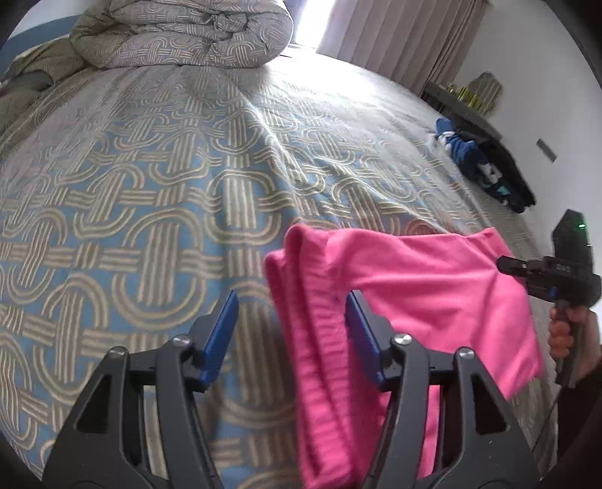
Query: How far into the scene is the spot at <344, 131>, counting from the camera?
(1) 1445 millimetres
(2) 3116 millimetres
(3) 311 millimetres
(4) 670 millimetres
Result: 3
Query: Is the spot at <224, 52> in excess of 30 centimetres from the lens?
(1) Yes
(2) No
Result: 1
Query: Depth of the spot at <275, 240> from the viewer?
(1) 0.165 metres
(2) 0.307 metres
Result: 1
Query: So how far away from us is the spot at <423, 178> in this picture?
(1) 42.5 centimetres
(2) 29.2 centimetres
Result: 2
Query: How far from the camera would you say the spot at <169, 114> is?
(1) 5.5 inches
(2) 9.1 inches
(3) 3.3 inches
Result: 2
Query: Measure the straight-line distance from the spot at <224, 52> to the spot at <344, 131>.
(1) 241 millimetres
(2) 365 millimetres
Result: 2
